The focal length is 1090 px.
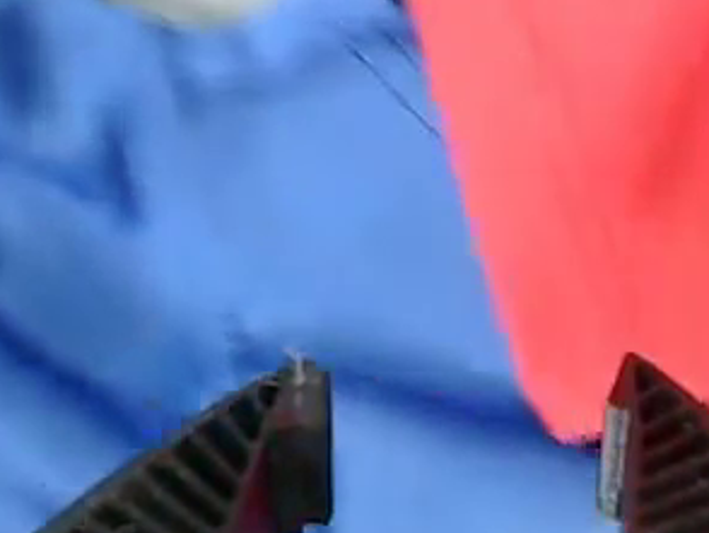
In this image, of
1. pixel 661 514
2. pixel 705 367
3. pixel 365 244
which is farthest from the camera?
pixel 365 244

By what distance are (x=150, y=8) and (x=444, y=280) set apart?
2.87 inches

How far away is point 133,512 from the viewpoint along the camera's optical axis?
10.3cm

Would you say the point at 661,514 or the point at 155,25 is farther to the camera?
the point at 155,25

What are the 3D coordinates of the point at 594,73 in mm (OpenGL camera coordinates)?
(38, 30, -170)

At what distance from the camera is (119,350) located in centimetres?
20.1

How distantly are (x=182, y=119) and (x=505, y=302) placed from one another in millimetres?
64

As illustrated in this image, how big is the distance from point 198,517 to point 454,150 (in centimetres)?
9.3

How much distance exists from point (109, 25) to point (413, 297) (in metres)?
0.070

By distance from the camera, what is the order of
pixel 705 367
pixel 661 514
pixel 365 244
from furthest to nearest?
pixel 365 244, pixel 705 367, pixel 661 514

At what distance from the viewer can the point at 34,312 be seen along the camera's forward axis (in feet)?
0.668

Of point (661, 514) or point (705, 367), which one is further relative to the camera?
point (705, 367)

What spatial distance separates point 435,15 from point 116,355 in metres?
0.084

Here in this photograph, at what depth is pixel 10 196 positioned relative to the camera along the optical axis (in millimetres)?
199

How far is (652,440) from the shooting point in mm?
116

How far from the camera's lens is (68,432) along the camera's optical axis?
182 millimetres

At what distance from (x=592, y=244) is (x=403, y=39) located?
0.046 metres

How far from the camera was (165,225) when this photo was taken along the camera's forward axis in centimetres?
19.9

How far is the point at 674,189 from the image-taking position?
0.169m

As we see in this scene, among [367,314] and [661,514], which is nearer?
[661,514]

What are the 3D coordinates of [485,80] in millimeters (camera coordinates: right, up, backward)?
(21, 30, -177)

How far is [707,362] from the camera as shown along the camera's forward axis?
0.169 metres

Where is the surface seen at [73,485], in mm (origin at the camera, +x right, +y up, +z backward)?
(-45, -35, -177)
